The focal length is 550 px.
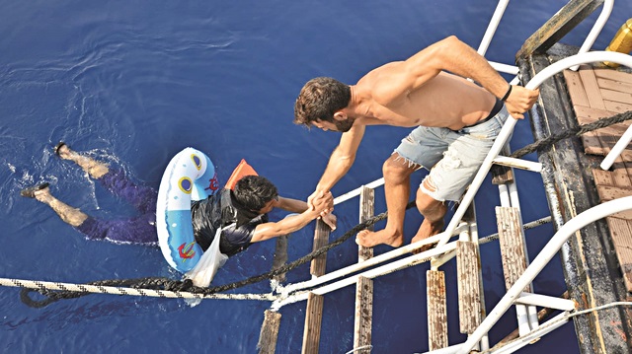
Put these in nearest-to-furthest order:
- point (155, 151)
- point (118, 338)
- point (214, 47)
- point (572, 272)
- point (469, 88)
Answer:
point (572, 272)
point (469, 88)
point (118, 338)
point (155, 151)
point (214, 47)

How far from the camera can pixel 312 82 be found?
3.51 m

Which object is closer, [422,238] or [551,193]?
[551,193]

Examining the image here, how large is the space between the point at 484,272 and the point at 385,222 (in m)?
1.17

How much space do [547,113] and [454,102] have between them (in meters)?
0.94

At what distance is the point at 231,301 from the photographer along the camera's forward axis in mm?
5273

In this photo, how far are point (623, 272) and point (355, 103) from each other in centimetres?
188

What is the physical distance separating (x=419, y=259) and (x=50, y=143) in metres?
4.29

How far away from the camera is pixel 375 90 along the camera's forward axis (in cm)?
351

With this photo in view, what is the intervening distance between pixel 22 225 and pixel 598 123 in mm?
5209

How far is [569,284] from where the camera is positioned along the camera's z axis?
318 cm

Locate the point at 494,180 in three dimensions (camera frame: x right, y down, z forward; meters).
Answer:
(1.40, 0.03, 4.30)

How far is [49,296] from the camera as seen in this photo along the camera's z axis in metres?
4.63

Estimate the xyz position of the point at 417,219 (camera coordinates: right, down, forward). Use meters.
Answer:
(1.13, 0.48, 6.12)

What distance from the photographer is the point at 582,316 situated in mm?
3002

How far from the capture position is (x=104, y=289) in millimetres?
4215

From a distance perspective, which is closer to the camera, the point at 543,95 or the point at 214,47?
the point at 543,95

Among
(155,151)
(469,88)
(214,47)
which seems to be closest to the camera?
(469,88)

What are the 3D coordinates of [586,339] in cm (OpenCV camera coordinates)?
(144, 87, 291)

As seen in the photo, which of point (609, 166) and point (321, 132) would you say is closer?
point (609, 166)

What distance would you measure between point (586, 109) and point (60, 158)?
5.17m

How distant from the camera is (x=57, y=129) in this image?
246 inches

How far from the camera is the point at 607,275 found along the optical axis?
3119mm
